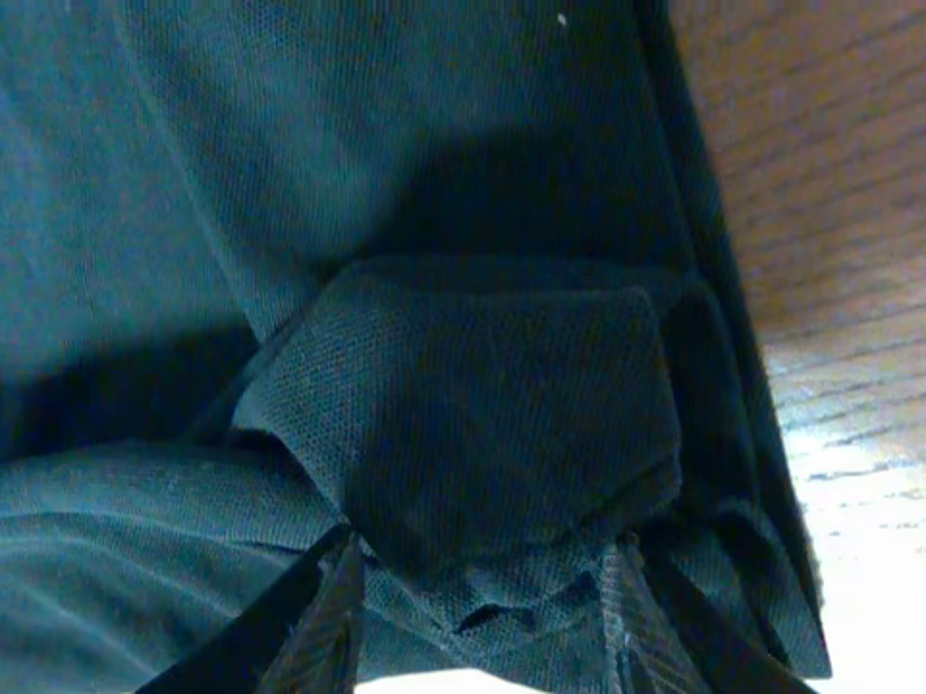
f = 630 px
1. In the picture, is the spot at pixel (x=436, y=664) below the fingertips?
yes
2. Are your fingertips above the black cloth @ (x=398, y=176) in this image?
no
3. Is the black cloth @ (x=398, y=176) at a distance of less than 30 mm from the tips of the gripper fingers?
no
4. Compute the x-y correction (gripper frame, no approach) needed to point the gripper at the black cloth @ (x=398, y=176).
left 15 mm; up 53 mm
